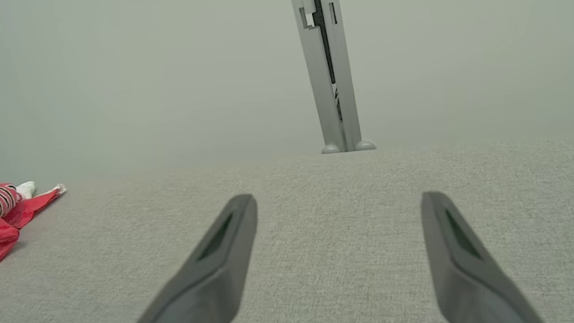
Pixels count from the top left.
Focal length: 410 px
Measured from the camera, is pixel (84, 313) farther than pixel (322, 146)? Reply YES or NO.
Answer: NO
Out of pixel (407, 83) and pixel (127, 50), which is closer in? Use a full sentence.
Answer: Between pixel (407, 83) and pixel (127, 50), the one more in the foreground is pixel (407, 83).
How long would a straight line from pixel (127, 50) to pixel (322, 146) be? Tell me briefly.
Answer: The estimated distance from pixel (322, 146) to pixel (127, 50) is 42.8 cm.
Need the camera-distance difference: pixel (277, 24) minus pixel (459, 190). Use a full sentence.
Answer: How much farther pixel (277, 24) is than pixel (459, 190) from the camera: 39.7 cm.
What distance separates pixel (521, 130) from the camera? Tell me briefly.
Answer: The picture puts pixel (521, 130) at a depth of 68.7 cm.
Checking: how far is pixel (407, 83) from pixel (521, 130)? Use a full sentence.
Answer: A string stretched from pixel (407, 83) to pixel (521, 130) would measure 21.4 cm.
